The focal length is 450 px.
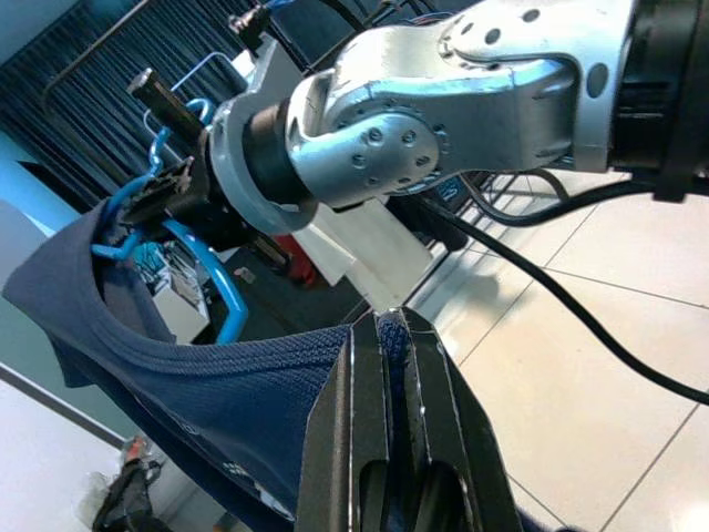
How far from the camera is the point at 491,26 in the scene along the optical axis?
16.6 centimetres

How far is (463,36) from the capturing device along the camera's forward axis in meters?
0.17

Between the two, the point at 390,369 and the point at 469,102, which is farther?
the point at 469,102

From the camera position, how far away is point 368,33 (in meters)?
0.19

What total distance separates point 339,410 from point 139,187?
286 mm

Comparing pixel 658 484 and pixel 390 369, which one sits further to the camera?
pixel 658 484

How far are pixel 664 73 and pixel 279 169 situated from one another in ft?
0.51

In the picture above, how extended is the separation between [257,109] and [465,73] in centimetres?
11.1

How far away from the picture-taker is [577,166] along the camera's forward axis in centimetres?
18.5

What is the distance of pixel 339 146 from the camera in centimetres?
19.2

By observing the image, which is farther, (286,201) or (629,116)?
(286,201)

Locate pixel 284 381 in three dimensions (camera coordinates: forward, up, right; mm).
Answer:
(115, -30, -19)

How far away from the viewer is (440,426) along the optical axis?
0.07 meters

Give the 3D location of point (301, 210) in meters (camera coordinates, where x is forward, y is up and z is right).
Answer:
(0.236, 0.028, -0.029)

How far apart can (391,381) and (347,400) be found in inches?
0.64

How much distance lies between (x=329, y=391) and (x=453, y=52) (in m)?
0.15

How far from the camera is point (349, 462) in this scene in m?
0.07

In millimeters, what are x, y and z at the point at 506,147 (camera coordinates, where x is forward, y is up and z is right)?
(181, 47, 60)

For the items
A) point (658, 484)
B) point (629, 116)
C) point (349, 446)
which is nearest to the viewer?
point (349, 446)

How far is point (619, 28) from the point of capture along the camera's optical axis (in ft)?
0.47

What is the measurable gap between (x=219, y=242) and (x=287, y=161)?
8.0 centimetres

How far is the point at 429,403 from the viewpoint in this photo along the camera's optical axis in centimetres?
7.4

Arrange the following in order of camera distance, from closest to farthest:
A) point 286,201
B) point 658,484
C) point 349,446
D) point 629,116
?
1. point 349,446
2. point 629,116
3. point 286,201
4. point 658,484
